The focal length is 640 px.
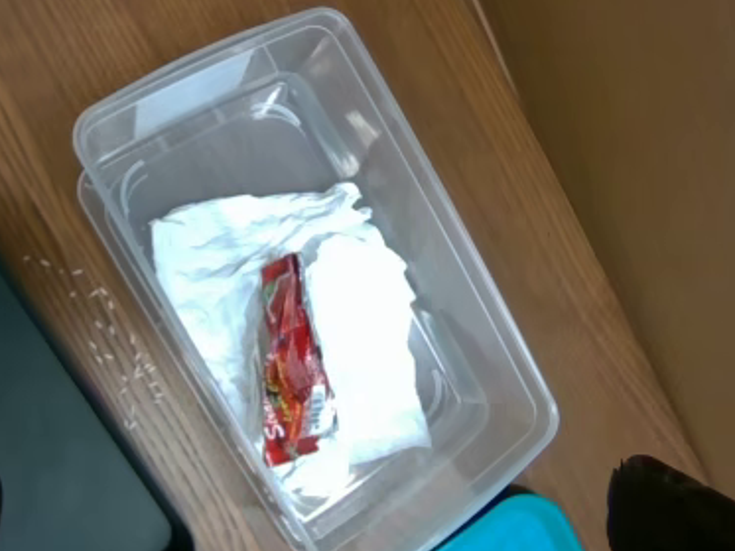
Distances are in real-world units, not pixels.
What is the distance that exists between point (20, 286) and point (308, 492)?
9.31 inches

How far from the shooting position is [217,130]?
1.487ft

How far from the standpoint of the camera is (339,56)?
1.305 feet

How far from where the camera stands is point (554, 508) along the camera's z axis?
1.779 ft

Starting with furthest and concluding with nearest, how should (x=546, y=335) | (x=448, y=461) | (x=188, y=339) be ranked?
1. (x=546, y=335)
2. (x=448, y=461)
3. (x=188, y=339)

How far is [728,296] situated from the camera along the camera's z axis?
50.8cm

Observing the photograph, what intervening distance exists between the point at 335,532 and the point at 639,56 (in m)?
0.41

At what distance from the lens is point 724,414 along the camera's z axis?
0.57 metres

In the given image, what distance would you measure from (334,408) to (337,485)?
0.187 feet

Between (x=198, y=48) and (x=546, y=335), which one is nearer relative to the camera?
(x=198, y=48)

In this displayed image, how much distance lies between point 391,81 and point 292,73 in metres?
0.09

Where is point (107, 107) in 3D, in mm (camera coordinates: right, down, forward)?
(-139, -90, 328)

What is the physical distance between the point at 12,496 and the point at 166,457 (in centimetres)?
9.7

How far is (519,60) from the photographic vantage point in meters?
0.57

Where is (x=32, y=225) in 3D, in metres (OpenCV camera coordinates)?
(-0.221, -0.033, 0.402)

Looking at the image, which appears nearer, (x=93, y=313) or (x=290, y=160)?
(x=93, y=313)

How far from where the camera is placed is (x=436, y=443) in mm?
504

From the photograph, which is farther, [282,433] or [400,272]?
[400,272]

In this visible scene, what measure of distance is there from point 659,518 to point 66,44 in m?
0.45

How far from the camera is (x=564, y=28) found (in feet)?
1.70

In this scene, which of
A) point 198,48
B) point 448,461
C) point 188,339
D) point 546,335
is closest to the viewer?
point 188,339

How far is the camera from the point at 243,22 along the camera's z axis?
18.49 inches

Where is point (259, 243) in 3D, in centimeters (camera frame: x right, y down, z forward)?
(-7.6, -2.3, 44.3)
